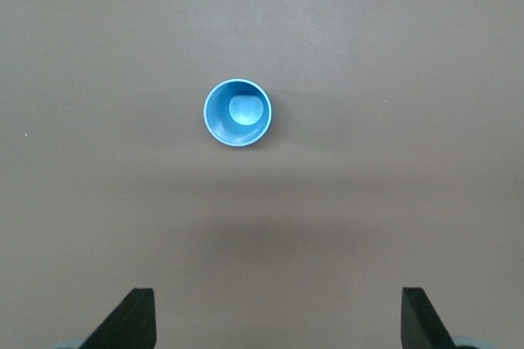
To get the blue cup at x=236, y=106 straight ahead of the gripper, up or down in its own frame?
up
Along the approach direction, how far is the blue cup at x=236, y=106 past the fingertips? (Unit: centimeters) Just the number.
43.5
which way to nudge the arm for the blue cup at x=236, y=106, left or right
left
